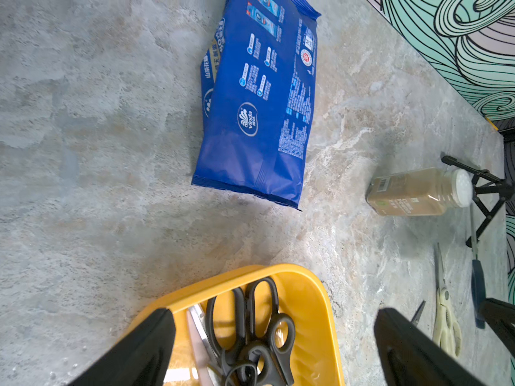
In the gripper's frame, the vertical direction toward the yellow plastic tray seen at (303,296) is down.
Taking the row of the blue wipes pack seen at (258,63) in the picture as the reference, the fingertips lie below it.
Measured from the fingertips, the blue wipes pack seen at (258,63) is 192 millimetres away.
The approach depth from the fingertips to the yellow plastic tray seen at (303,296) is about 74 millimetres.
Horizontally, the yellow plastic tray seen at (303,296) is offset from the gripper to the right.
